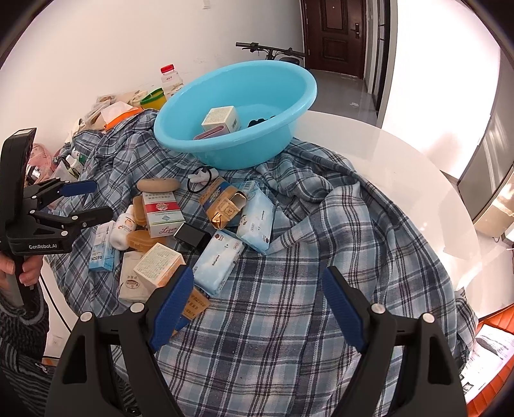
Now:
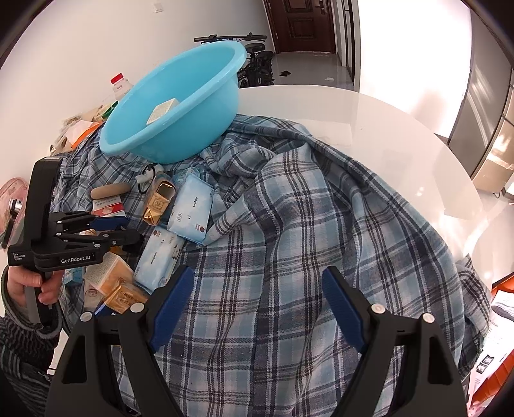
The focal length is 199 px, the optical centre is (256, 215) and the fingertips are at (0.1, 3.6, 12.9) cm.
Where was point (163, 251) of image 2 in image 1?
[227, 255]
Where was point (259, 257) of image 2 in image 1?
[313, 270]
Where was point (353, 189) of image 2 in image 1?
[389, 226]
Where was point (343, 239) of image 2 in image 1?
[378, 263]
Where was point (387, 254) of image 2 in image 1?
[406, 279]
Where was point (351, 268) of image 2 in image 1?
[383, 287]
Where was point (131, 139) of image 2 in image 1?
[199, 142]
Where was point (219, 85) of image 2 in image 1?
[294, 117]
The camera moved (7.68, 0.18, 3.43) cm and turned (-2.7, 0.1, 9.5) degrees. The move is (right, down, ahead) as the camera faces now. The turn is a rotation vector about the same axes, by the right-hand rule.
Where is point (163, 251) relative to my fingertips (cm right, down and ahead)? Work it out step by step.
Same point in image 1: (227, 255)
Lens distortion: too large to triangulate
Estimated depth ≈ 20.3 cm
Right of the camera ≈ -10.5 cm
Down from the camera ≈ 4.1 cm
From the fingertips = (right, down, depth) - fingertips = (-10.5, 4.1, 20.3) - (0.1, 3.6, 12.9) = (-10.6, 0.5, 7.4) cm
Would closing now pinch that exact spot? no
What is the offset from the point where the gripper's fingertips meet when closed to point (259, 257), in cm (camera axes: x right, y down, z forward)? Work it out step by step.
Same point in image 1: (313, 270)
Lens distortion: too large to triangulate
Estimated depth ≈ 20.4 cm
Right of the camera = (x - centre x) · depth / focal length = (259 - 256) · 20.4 / 199 = 0.3 cm
Down from the camera = (y - centre y) · depth / focal length = (257 - 215) · 20.4 / 199 = 4.3 cm
From the fingertips = (right, down, depth) - fingertips = (0.3, 4.3, 20.4) - (0.1, 3.6, 12.9) = (0.2, 0.7, 7.5) cm
Would closing now pinch that exact spot? no
